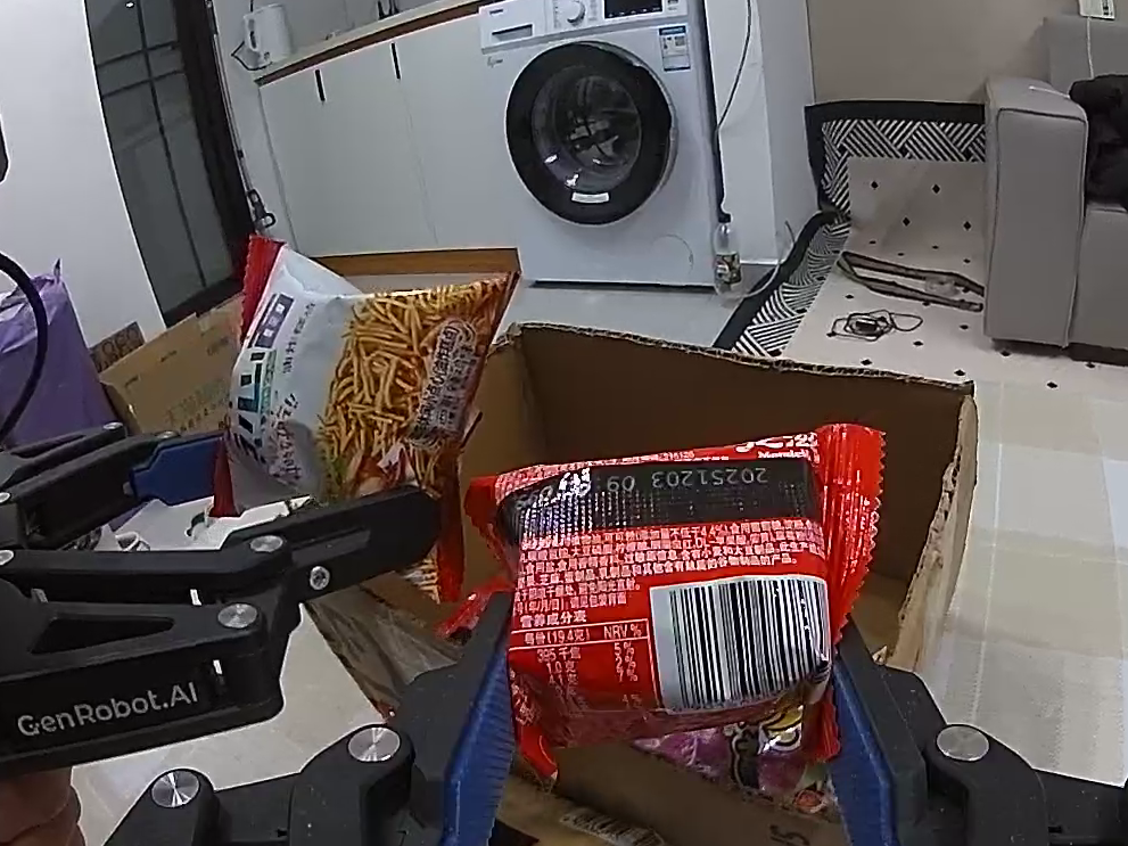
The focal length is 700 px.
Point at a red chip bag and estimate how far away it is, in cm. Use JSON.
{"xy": [686, 589], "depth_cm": 9.7}
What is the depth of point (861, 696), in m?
0.09
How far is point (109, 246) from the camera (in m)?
1.45
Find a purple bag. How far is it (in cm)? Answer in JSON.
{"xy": [66, 404], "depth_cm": 114.8}
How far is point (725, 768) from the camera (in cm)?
14.4
